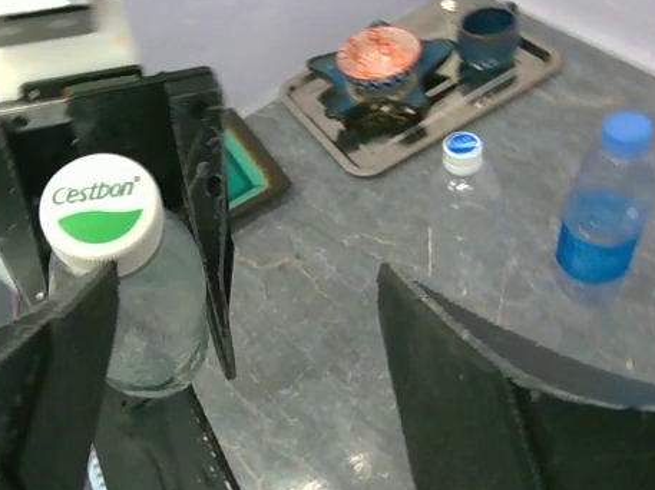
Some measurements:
> A robot reported the cap at pixel x=101, y=211 as the more distant object compared with the bottle at pixel x=609, y=201. Was that report accurate?
No
> Which side border of the image, right or left, has more space between it and the cap at pixel x=101, y=211?
Right
> Someone behind the camera has a finger on the cap at pixel x=101, y=211. Should I tell them to slide it right or left to reach the bottle at pixel x=609, y=201?
Right
> Is it correct to say that the cap at pixel x=101, y=211 sits nearer to the camera than the bottle at pixel x=609, y=201?
Yes
> Measuring sideways from the bottle at pixel x=609, y=201, which edge of the frame, right or left, could a ruler reach only in the longest distance?
Left
